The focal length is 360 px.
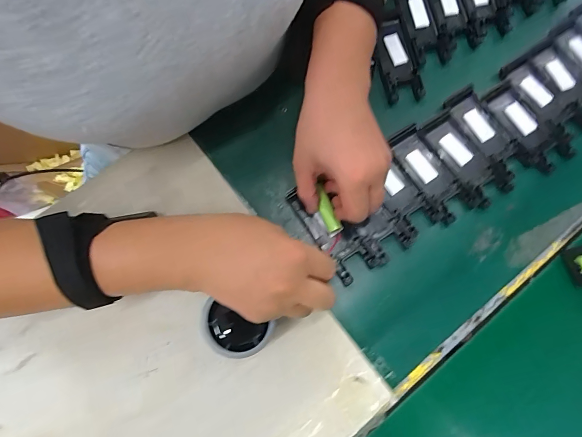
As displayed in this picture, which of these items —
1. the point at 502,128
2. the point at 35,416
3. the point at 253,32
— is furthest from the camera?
the point at 502,128

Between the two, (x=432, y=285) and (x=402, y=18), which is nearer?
(x=432, y=285)

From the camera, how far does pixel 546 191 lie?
0.360 meters

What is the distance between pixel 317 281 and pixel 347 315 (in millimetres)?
99

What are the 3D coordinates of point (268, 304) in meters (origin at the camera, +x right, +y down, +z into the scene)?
(-0.015, 0.057, 0.239)

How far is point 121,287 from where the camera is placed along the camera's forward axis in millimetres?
250

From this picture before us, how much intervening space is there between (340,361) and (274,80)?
11.17 inches

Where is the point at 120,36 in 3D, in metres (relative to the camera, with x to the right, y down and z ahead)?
(-0.093, -0.099, 0.193)

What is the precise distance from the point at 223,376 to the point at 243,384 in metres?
0.019

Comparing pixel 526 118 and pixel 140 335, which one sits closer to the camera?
pixel 140 335

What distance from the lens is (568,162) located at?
36.3 centimetres

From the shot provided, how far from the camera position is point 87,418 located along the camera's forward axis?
313 mm

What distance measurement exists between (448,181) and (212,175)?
0.238 m

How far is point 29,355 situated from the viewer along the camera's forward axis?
326mm

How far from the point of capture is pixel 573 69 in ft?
1.288

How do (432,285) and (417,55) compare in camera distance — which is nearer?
(432,285)

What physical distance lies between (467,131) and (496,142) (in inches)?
1.23

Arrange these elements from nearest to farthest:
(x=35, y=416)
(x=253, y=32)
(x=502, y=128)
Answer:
1. (x=253, y=32)
2. (x=35, y=416)
3. (x=502, y=128)

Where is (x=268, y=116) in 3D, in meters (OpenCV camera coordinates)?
(-0.024, -0.108, 0.376)

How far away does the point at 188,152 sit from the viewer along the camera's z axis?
0.362 meters

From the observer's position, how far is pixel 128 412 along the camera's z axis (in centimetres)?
31.0

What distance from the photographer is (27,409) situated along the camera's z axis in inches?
12.37

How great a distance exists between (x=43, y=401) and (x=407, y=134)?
42.7cm
